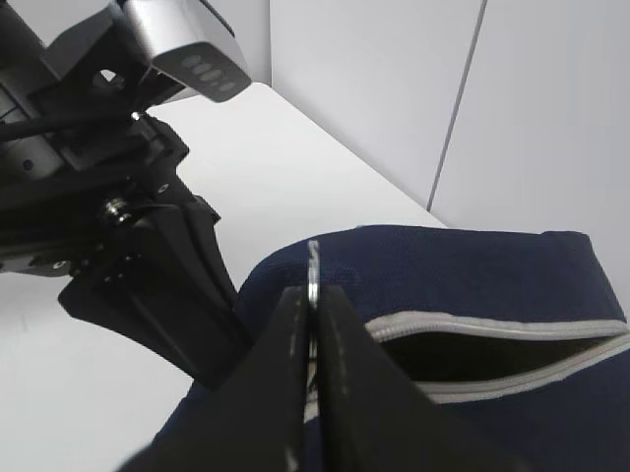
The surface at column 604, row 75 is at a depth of 367 mm.
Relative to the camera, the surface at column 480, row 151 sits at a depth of 494 mm.
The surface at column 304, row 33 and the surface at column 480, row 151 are 349 mm apart.
